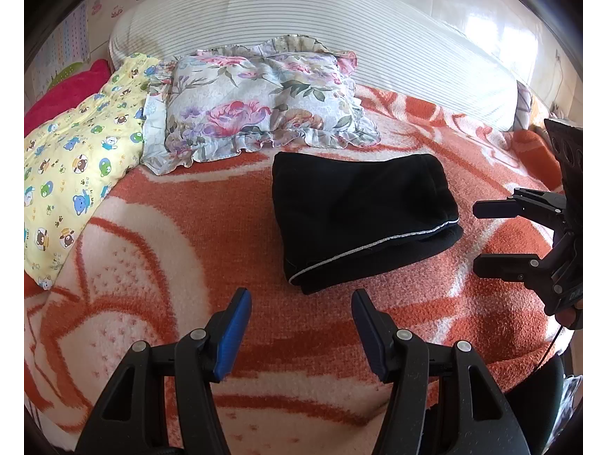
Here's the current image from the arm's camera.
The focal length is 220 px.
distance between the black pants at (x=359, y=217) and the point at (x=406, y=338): 13.3 centimeters.
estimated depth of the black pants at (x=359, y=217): 19.2 centimeters.
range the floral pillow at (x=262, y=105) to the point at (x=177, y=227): 25.1 centimeters.
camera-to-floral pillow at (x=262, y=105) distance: 32.5 centimeters.
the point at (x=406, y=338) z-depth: 7.3 centimeters.
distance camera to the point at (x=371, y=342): 8.2 centimeters.
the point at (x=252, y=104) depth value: 31.8 centimeters.
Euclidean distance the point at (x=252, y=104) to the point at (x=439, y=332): 43.2 centimeters.
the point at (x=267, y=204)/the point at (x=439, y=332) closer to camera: The point at (x=439, y=332).
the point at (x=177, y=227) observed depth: 24.5 centimeters.
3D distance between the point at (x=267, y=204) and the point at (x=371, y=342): 22.0 centimeters.
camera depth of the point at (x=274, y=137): 33.9 centimeters.
